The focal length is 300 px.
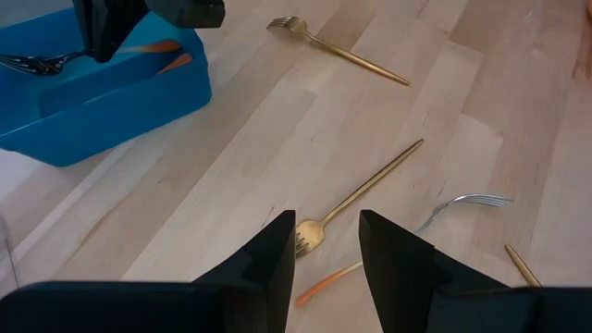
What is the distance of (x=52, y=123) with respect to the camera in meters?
0.23

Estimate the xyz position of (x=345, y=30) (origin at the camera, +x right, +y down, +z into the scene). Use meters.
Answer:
(0.057, -0.170, 0.365)

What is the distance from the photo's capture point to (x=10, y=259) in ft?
0.81

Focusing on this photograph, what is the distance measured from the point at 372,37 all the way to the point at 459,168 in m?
0.19

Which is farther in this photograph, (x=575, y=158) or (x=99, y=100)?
(x=575, y=158)

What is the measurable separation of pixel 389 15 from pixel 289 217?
37.0 cm

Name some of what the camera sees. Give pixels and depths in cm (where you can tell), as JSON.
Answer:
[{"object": "gold fork", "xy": [364, 185], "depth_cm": 27.5}, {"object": "orange-handled fork", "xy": [447, 204], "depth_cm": 26.8}, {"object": "orange handle", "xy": [176, 61]}]

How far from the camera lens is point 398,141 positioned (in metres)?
0.30

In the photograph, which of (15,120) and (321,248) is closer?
(321,248)

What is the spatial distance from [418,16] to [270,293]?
417 millimetres

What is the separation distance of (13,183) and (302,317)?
28.9 cm

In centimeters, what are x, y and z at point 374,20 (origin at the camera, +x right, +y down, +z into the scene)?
(9.4, -18.7, 37.4)

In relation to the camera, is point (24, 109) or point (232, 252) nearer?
point (232, 252)

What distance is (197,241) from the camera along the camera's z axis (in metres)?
0.25

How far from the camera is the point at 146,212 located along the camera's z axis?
26.4 centimetres

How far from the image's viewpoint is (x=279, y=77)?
332mm

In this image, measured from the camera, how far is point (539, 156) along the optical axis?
29.1 cm

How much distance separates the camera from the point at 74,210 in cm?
26.4
